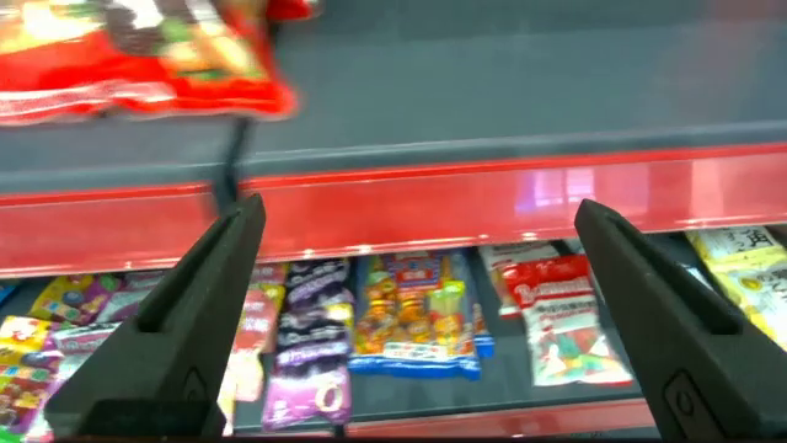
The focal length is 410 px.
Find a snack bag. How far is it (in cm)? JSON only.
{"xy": [547, 283], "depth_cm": 54.1}
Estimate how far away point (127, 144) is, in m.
0.20
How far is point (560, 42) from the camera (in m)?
0.26
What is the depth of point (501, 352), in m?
0.51
